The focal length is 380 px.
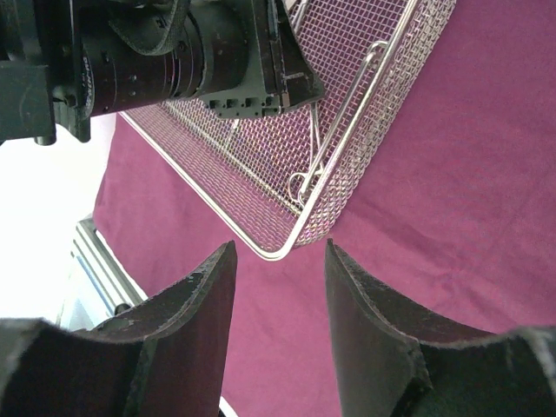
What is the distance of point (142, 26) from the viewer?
0.18 meters

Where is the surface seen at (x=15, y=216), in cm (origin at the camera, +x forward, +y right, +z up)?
(62.6, -44.0, -1.4)

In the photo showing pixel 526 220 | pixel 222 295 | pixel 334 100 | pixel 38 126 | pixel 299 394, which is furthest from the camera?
pixel 299 394

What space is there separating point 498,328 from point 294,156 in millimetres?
220

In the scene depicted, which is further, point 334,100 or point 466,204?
point 334,100

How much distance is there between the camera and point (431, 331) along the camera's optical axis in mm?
65

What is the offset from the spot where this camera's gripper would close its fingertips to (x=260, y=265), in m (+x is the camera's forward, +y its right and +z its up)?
(0.253, -0.019, -0.044)

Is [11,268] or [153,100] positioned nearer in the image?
[153,100]

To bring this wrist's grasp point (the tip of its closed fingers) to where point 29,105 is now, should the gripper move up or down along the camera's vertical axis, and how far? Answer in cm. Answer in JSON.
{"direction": "up", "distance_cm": 6.0}

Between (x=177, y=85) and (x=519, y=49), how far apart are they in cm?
21.9

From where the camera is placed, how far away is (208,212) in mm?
454

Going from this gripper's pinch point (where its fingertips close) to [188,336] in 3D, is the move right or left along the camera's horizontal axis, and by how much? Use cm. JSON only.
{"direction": "left", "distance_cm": 1.7}

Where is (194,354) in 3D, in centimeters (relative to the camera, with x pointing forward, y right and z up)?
(7.6, -1.7, -3.0)

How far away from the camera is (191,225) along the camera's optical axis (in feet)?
1.56

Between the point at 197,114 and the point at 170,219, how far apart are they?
146 mm

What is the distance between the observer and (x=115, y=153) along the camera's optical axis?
597 millimetres

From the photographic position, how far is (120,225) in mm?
598

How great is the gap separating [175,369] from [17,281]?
0.80 m

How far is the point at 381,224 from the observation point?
309mm

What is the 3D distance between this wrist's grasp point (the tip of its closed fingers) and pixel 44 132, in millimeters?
118

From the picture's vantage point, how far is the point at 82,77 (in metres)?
0.17

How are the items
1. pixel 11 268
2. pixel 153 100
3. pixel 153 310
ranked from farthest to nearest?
pixel 11 268, pixel 153 100, pixel 153 310

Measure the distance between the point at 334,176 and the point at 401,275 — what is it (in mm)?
101

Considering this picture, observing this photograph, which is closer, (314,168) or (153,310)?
(153,310)

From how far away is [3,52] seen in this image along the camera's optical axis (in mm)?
149

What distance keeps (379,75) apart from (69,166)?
579mm

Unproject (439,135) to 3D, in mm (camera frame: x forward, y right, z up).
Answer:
(276, 120, 54)
